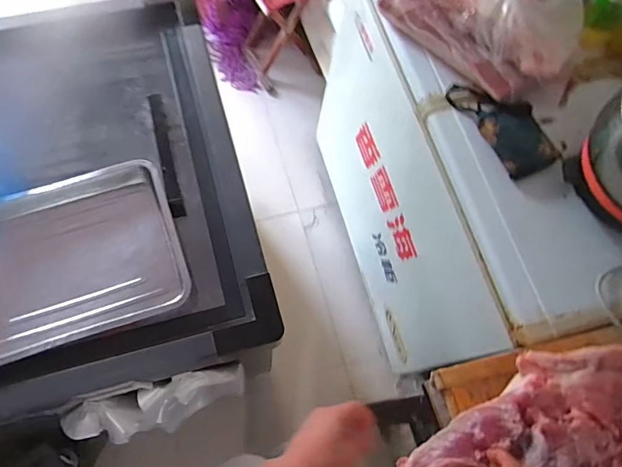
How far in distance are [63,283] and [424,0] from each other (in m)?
0.891

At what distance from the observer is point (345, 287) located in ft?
6.063

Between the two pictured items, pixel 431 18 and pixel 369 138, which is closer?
pixel 431 18

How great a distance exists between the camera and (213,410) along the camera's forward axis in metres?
1.526

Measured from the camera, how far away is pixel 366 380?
5.882 feet

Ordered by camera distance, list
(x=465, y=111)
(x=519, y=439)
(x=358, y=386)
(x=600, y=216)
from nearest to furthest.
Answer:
(x=519, y=439), (x=600, y=216), (x=465, y=111), (x=358, y=386)

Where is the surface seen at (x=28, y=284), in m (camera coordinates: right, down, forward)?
(-0.497, 0.089, 0.741)

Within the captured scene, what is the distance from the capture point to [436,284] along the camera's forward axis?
1121 millimetres

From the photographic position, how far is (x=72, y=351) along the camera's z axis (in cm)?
74.8

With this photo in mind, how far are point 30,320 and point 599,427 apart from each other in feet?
3.006

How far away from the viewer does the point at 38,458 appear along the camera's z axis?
1156mm

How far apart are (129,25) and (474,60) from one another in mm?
748

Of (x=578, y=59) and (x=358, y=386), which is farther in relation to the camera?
(x=358, y=386)

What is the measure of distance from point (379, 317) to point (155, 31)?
1167mm

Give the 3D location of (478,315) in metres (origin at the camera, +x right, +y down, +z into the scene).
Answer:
(0.358, 0.177, 0.950)

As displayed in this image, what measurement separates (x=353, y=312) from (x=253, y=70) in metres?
1.254

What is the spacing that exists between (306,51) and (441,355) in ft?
4.875

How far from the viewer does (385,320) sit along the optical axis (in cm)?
155.8

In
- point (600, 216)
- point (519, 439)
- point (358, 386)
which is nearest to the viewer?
point (519, 439)

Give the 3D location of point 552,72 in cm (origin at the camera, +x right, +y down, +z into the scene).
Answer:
(43.5, -28.9, 82.2)

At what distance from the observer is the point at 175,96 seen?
3.064ft

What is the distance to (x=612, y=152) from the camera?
0.744 meters

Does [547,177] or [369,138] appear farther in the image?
[369,138]
